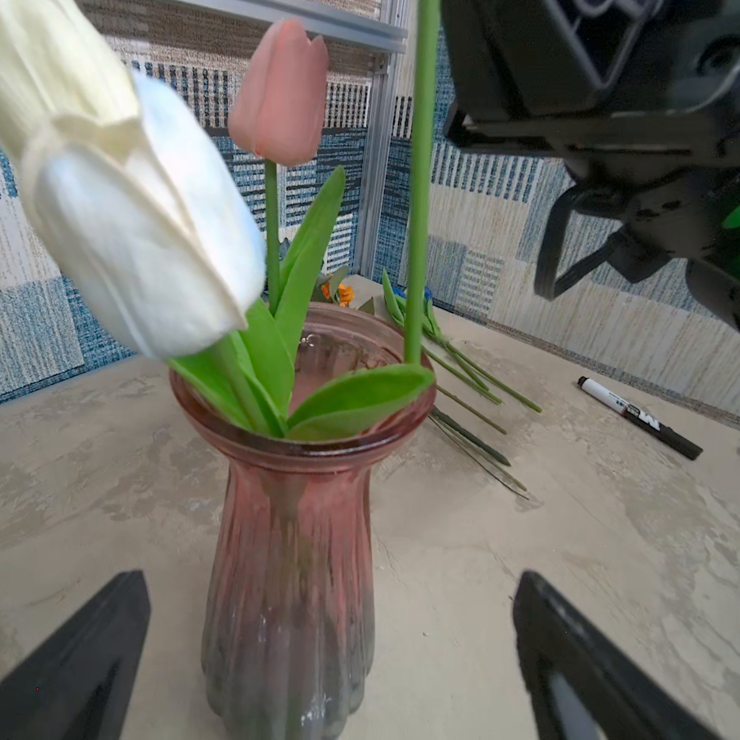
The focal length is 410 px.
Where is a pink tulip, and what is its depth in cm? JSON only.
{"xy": [279, 95], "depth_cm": 14.7}
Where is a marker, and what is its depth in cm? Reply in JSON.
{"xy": [638, 417], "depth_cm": 50.3}
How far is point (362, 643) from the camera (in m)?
0.218
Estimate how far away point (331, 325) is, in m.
0.197
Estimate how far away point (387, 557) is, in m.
0.335
